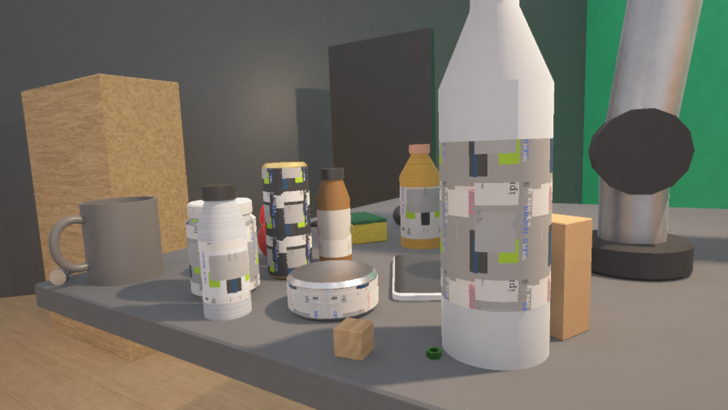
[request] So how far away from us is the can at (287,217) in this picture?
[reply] 50.1cm
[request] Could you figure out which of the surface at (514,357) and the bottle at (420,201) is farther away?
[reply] the bottle at (420,201)
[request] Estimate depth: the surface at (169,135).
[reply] 214.1cm
